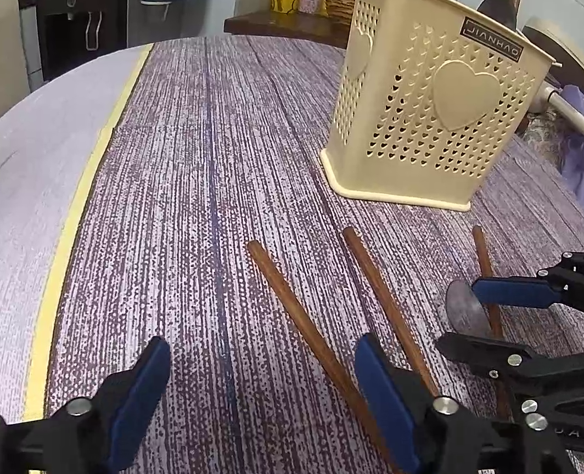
From the cream perforated utensil basket at 427,115 to the spoon at 463,307 it is 12.1 cm.
From the lens, the cream perforated utensil basket at 427,115 is about 19.7 cm away.
The estimated depth of the spoon at 463,307 from the camera is 17.7 cm.
The table at 180,214 lies at roughly 19.9 cm from the camera.
Comparing how far pixel 290,335 and pixel 357,258 are from the camera, the farther is pixel 357,258.
From where the picture was taken, pixel 224,360 is about 14.1 cm away.
Pixel 319,232 sits 21.0 cm from the camera.
